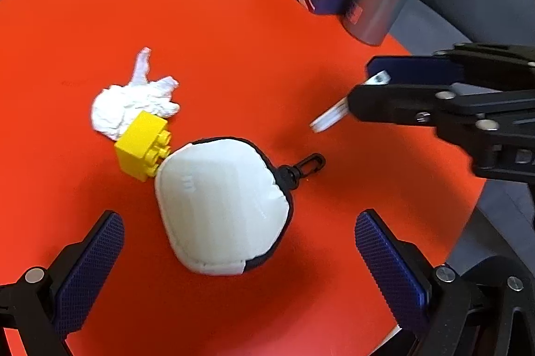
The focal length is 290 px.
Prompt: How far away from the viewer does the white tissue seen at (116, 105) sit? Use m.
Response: ~0.169 m

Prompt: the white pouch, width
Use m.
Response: ~0.081 m

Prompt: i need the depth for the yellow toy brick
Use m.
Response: ~0.157 m

